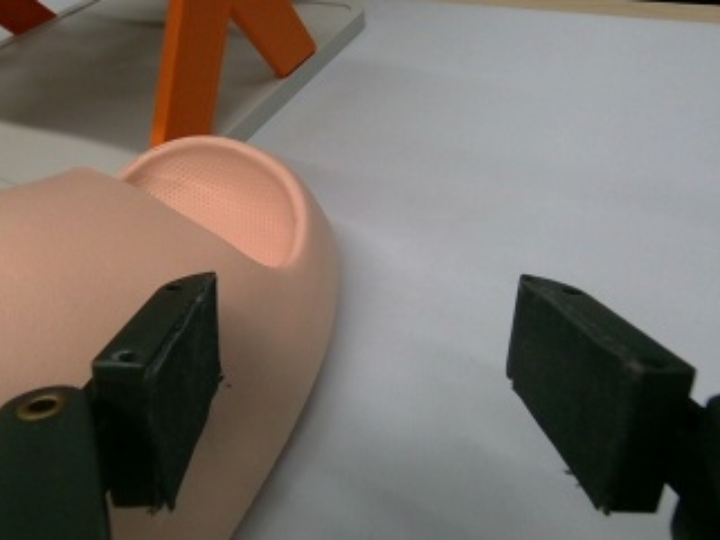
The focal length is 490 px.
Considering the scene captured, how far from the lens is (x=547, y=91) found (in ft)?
0.90

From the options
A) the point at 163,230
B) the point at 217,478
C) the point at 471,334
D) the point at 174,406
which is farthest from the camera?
the point at 471,334

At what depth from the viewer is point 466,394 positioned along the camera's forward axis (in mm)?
152

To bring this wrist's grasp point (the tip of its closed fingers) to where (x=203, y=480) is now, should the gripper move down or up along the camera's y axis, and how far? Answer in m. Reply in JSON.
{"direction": "down", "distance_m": 0.030}

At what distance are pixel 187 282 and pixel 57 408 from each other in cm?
3.4

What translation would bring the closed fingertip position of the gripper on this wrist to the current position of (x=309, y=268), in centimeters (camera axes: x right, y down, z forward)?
(-1.4, -0.9, 3.4)

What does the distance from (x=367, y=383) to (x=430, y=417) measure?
22 mm

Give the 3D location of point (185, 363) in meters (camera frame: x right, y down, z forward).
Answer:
(-0.027, 0.014, 0.073)

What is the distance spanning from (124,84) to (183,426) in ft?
0.91

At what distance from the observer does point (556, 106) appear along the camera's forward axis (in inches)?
10.27

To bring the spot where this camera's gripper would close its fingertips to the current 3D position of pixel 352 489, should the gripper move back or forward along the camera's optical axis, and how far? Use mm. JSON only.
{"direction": "forward", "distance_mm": 21}

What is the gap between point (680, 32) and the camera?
1.021 feet

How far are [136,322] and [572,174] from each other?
204mm

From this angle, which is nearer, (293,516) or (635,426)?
(635,426)

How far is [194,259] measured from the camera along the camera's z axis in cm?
12.0

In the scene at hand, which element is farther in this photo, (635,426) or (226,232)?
(226,232)

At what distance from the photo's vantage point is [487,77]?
0.28 m

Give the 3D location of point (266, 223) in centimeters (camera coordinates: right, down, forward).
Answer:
(-3.2, -1.6, 16.6)

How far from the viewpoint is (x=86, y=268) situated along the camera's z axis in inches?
3.92

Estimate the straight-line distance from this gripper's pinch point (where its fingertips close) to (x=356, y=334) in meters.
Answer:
0.06

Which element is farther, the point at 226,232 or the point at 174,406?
the point at 226,232

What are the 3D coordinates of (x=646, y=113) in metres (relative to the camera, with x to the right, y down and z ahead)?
(0.141, -0.077, 0.254)

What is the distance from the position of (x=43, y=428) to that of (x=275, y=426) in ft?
0.25

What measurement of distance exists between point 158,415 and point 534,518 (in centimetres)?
10.6

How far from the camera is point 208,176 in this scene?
17.7 cm

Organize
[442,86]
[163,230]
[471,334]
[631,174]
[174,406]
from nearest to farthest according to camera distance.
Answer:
[174,406] < [163,230] < [471,334] < [631,174] < [442,86]

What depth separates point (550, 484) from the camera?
13.4 cm
